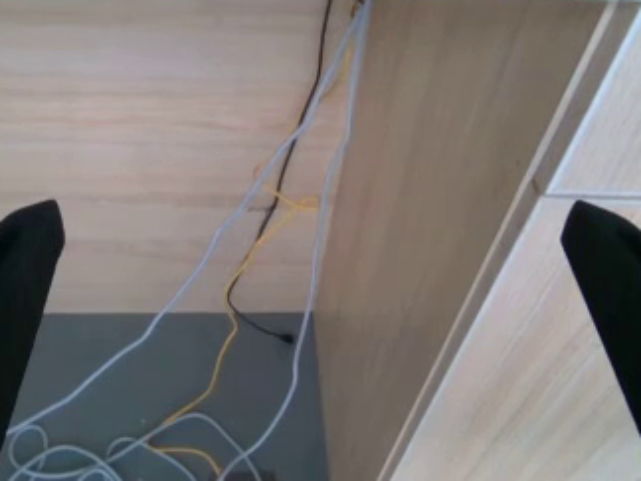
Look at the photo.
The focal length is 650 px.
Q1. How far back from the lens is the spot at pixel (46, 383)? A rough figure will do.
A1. Approximately 1.18 meters.

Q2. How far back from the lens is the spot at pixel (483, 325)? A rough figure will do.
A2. Approximately 0.52 meters.

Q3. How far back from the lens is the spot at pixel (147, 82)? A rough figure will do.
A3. Approximately 0.91 meters.

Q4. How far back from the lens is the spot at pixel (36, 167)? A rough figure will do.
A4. Approximately 1.00 meters.

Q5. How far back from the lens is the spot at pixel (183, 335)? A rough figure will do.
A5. Approximately 1.26 meters.

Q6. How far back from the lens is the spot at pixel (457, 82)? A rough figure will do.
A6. Approximately 0.55 meters.

